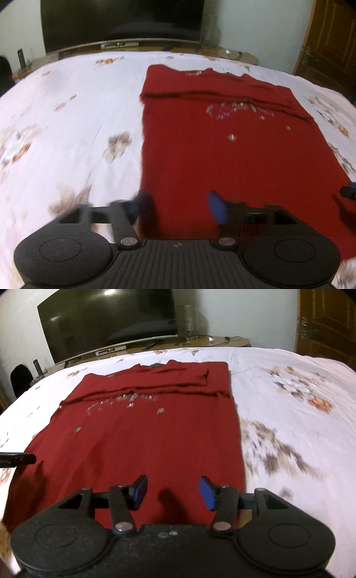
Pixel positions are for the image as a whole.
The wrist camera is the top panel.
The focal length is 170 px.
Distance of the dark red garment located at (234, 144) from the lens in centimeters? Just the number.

24.0

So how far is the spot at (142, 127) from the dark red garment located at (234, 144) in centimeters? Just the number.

14.3

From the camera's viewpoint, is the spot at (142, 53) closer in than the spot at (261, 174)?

no

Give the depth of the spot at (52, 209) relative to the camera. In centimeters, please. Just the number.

15.3

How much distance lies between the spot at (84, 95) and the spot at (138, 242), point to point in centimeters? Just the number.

37.1

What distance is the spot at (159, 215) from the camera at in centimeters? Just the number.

15.9

